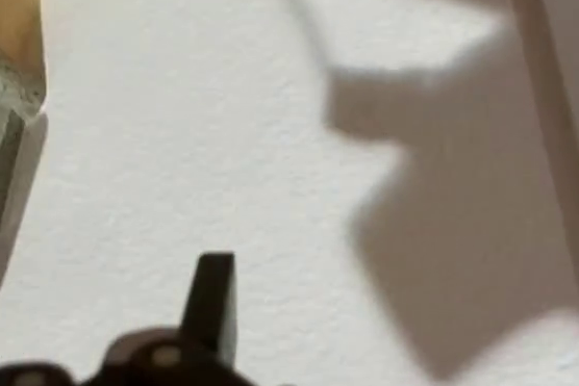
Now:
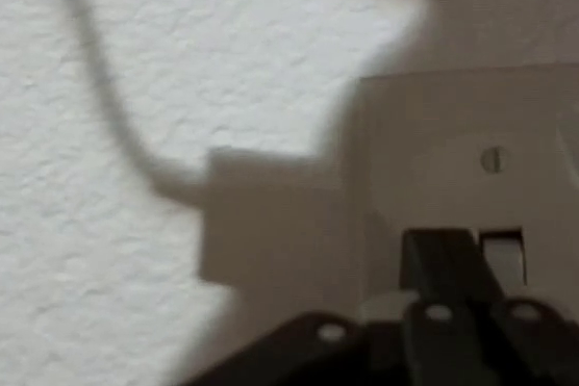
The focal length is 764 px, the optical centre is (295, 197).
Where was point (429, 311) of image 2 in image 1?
on the gripper
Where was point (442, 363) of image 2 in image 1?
on the gripper
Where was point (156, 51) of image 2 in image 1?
out of view
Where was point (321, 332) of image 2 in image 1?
on the gripper
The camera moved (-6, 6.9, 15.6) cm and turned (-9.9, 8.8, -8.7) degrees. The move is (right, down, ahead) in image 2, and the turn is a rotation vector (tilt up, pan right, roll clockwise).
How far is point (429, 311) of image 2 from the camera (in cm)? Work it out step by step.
Same point in image 1: it moves with the camera, so can't triangulate
Depth ~ 12.8 cm
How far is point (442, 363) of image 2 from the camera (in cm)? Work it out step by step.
Same point in image 1: it moves with the camera, so can't triangulate
Depth ~ 10.7 cm
